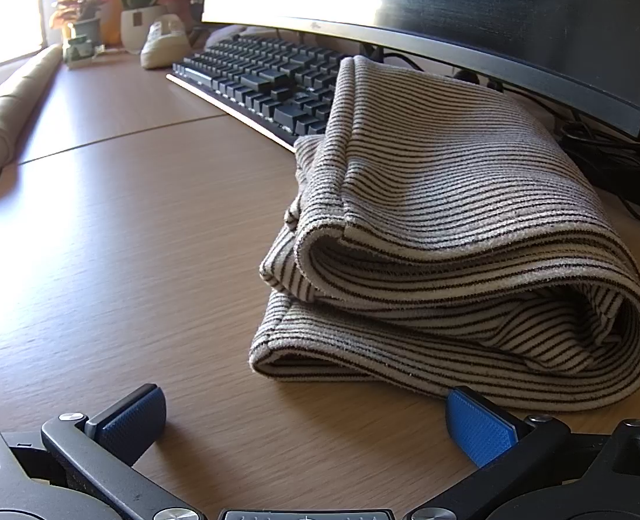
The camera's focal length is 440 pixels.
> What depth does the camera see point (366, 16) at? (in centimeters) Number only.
33.1
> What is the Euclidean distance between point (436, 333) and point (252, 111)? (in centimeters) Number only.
30.9
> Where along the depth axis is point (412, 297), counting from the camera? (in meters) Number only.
0.132
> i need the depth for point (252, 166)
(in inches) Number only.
12.8
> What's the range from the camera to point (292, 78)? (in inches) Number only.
16.0
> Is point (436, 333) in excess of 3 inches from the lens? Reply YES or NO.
YES
